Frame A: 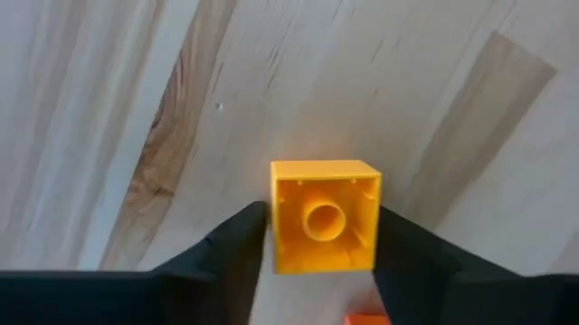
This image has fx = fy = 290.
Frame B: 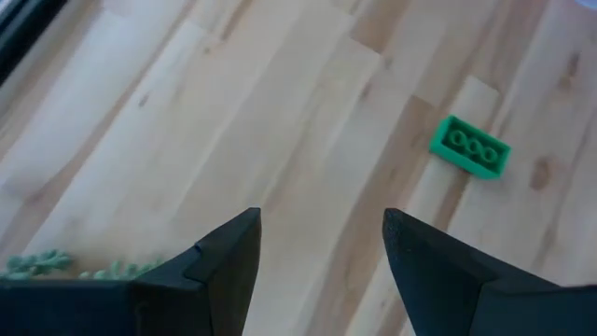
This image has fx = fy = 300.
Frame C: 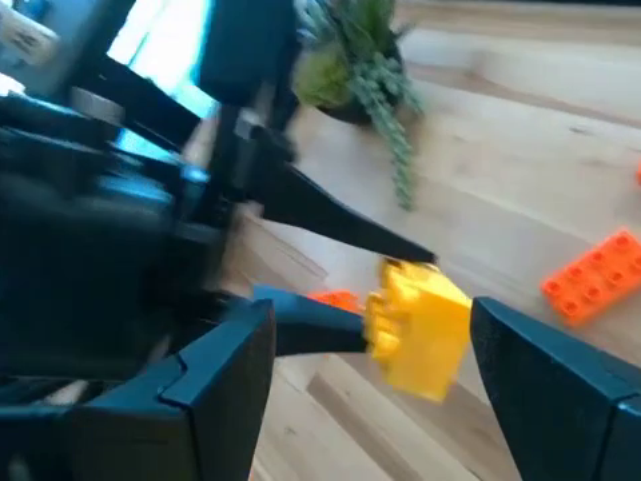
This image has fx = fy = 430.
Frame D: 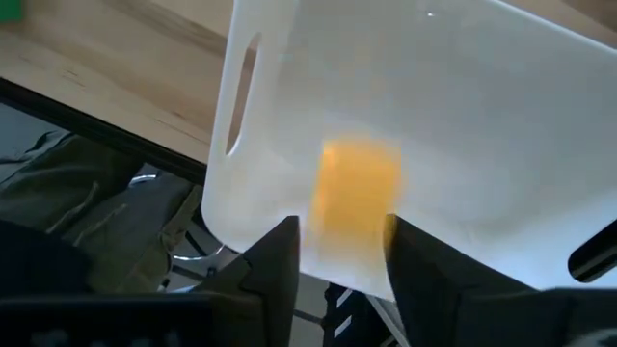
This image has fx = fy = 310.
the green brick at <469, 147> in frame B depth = 10.8 in.
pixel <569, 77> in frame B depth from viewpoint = 12.3 in.
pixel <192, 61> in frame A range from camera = 3.7 in.
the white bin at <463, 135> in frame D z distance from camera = 7.5 in.
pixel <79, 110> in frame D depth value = 8.6 in.
